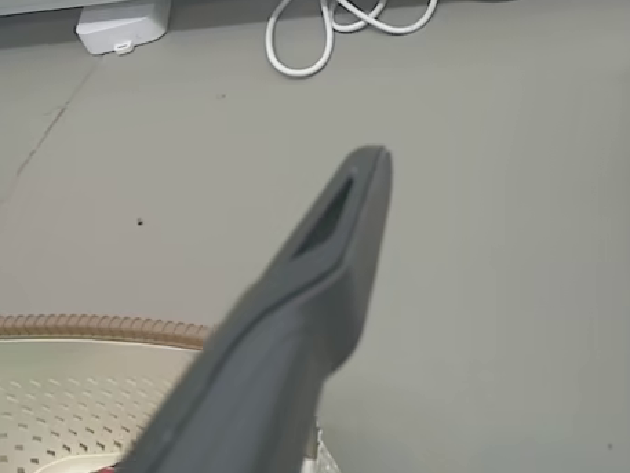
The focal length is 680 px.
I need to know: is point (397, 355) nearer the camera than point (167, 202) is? Yes
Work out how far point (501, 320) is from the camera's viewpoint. Point (501, 320) has a depth from the camera of 49.0 centimetres.
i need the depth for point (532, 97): Along the camera's viewing axis, point (532, 97) is 60.3 centimetres out.
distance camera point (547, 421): The camera sees point (547, 421) at a depth of 43.9 centimetres.
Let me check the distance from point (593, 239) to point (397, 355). Point (593, 239) and point (397, 355) are 17.2 centimetres apart.
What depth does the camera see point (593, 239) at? The depth at point (593, 239) is 49.8 centimetres.
